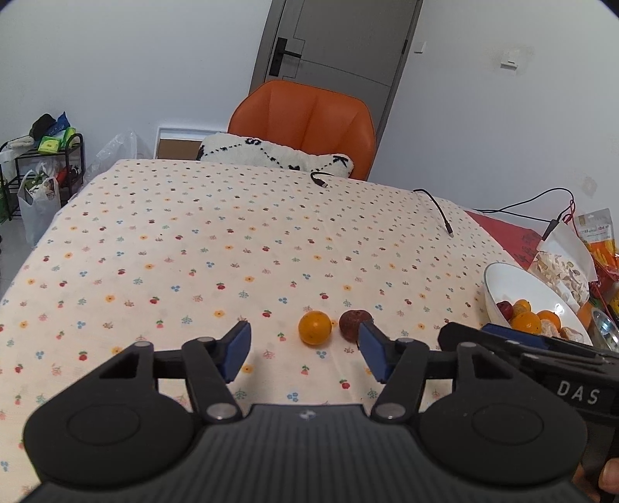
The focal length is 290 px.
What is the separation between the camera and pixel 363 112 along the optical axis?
84.3 centimetres

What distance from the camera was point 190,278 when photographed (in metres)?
0.225

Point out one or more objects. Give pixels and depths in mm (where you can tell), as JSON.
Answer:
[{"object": "small orange", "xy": [314, 327], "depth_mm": 194}, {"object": "counter", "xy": [194, 252], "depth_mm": 253}, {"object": "dark red fruit", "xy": [354, 325]}]

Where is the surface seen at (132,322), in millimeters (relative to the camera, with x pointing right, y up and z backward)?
(-124, -45, -173)

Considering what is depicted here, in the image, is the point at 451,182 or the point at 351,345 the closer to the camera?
the point at 351,345

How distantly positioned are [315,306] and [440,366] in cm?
15.5

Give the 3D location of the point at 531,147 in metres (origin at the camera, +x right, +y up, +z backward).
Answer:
(0.825, 0.409, -0.765)

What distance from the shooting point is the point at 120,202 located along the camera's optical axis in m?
0.291

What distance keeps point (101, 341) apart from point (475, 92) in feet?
4.825

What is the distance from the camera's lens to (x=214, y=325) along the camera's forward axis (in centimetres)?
19.4

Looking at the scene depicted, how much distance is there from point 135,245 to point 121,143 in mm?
1309

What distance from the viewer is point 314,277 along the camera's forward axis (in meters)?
0.269

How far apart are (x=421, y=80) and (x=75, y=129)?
2.044 metres

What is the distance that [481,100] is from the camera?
3.152 feet

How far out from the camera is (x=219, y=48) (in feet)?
3.894

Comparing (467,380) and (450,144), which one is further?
(450,144)

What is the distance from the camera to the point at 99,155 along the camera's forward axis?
1.107 meters

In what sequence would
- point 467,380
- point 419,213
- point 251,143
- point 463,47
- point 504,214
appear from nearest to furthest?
point 467,380, point 419,213, point 251,143, point 504,214, point 463,47
